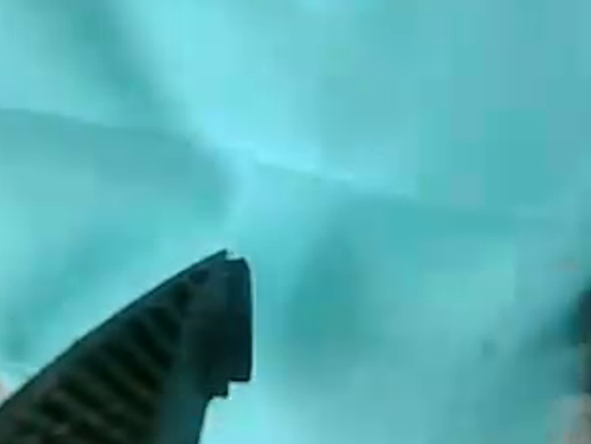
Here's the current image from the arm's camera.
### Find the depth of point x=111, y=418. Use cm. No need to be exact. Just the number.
10

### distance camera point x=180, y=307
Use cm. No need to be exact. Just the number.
12

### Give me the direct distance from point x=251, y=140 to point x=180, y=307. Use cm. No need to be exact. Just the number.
5

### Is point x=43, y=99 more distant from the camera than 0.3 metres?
no

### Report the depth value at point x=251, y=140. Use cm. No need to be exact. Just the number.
17

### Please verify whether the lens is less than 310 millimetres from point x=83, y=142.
yes

